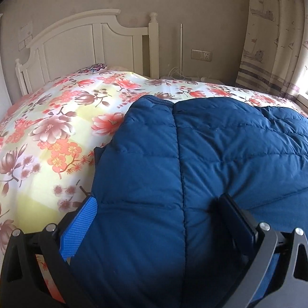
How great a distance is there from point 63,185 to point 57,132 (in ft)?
0.31

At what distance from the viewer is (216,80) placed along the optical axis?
102.9cm

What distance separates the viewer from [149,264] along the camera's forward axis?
74 mm

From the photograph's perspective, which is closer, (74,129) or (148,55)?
(74,129)

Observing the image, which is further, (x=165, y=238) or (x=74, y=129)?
(x=74, y=129)

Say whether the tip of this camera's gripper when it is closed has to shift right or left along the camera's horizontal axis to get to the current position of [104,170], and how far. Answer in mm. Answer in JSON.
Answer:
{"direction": "left", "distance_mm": 46}

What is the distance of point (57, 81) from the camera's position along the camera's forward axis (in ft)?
1.24

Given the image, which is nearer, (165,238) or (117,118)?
(165,238)

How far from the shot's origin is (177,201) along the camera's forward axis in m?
0.10

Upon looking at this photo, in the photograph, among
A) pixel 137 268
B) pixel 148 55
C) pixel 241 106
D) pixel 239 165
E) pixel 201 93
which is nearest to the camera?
pixel 137 268

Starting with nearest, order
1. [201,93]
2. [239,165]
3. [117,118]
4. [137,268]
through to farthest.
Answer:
[137,268], [239,165], [117,118], [201,93]

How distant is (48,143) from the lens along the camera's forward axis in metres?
0.18

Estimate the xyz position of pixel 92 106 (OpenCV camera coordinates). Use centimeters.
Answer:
(-13.0, -10.1, 28.0)

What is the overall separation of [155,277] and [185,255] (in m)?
0.03

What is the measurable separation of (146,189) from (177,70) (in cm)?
118.3

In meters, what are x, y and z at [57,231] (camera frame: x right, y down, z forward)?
(-0.056, 0.044, 0.061)

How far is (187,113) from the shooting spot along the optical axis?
18.8cm

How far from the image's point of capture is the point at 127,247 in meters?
0.08

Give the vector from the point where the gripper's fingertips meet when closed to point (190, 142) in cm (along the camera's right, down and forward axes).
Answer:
(3.3, -4.9, 1.2)

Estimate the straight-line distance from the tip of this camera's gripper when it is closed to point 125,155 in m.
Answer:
0.05

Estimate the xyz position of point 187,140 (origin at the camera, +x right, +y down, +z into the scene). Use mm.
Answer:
(34, -14, 144)

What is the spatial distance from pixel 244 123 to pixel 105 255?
198 mm

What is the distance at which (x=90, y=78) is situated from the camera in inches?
14.68

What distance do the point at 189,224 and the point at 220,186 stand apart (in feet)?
0.14

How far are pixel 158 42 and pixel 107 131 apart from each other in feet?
3.35

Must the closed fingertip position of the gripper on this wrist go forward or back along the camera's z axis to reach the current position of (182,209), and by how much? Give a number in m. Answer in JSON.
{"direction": "back", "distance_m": 0.031}

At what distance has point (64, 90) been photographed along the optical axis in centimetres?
29.9
